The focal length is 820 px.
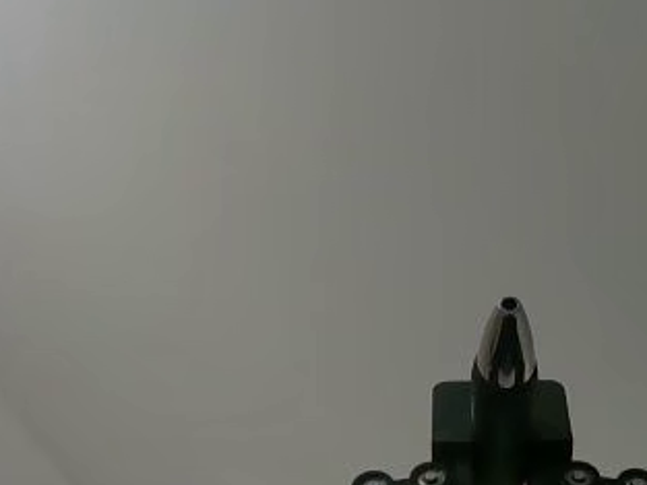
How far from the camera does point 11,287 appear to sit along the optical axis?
2.653 feet

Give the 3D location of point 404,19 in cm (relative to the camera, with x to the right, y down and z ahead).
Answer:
(3.7, -10.1, 36.5)

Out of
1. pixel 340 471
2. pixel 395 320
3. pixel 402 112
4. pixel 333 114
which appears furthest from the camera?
pixel 340 471

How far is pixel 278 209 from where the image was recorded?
49.4 centimetres

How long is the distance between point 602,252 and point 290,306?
23.5cm

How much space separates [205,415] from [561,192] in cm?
42.3

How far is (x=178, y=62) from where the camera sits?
0.486 metres

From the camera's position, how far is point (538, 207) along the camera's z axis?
0.368 meters

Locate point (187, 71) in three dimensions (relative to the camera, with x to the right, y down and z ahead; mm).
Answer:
(-77, -99, 485)

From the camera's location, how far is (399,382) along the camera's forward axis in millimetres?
504

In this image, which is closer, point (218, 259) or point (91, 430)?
point (218, 259)

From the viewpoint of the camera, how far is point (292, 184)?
0.474 meters

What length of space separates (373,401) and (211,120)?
0.204m

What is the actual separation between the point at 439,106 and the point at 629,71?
0.317 ft

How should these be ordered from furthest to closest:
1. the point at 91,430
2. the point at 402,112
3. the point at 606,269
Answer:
1. the point at 91,430
2. the point at 402,112
3. the point at 606,269

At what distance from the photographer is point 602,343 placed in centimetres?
38.3

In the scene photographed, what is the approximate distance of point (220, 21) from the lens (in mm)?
446

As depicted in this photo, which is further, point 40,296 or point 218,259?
point 40,296

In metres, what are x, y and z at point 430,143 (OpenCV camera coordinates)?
(0.053, -0.048, 0.392)

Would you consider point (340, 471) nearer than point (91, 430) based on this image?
Yes

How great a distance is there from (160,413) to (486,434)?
0.626m

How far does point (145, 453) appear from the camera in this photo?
2.642ft

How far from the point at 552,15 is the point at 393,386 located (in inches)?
10.61
